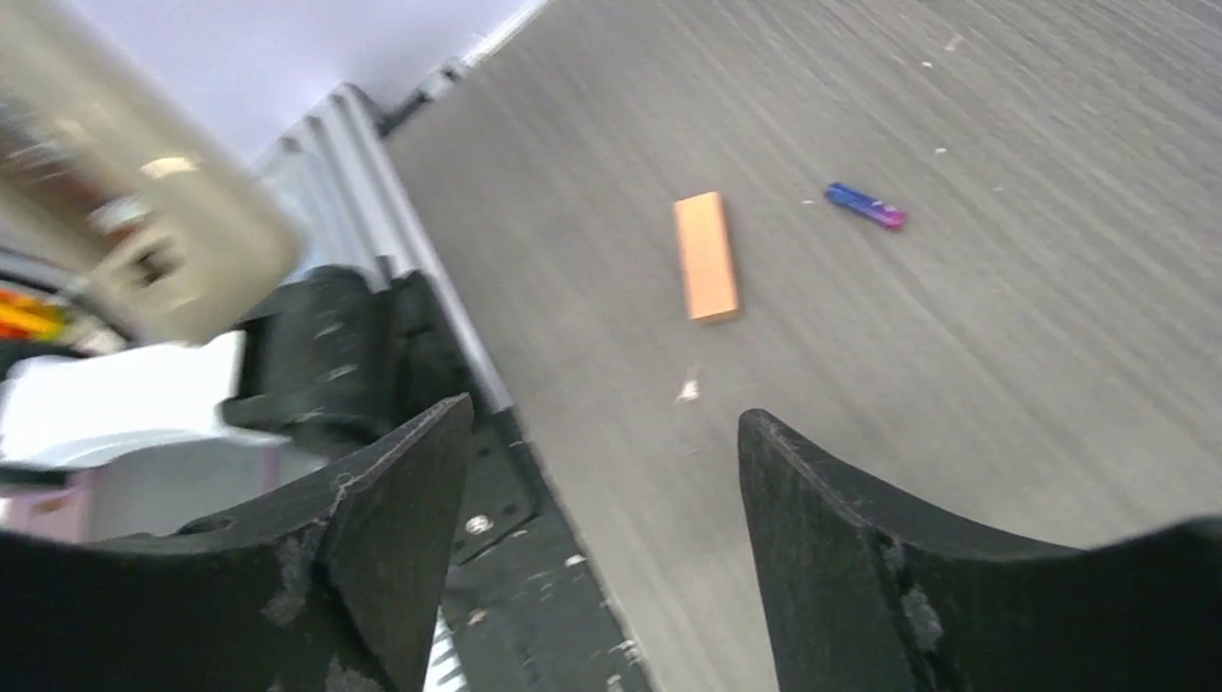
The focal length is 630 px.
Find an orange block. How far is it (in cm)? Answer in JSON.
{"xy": [706, 260], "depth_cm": 35.7}
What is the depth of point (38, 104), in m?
0.12
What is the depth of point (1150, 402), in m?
0.27
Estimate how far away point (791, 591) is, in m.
0.10
